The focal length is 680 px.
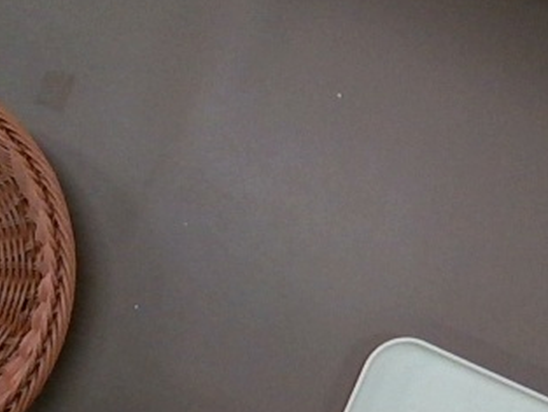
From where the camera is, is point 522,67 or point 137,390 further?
point 522,67

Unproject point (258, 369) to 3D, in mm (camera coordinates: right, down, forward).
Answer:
(-12, 122, 502)

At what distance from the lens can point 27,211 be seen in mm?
507

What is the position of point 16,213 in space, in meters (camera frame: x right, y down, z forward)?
(-0.187, 0.006, 0.508)

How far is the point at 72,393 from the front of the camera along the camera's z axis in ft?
1.639

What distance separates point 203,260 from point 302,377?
0.377 ft

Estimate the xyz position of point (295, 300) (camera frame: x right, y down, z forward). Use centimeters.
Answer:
(1.6, 7.2, 51.0)

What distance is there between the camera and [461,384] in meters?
0.497

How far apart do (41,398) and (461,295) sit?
323mm

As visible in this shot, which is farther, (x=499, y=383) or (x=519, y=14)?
(x=519, y=14)

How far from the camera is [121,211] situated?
1.708ft

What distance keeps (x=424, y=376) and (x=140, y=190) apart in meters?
0.256

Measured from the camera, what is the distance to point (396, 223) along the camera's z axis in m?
0.518

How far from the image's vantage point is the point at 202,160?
1.728 ft

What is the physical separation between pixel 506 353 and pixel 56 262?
13.13 inches

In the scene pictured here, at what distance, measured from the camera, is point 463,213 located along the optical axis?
51.9 cm

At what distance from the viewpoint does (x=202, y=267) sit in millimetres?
514

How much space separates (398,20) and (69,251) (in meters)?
0.304

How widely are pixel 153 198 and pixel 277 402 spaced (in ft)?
0.588

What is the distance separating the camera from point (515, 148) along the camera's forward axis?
1.729 feet

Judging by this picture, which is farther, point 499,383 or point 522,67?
point 522,67
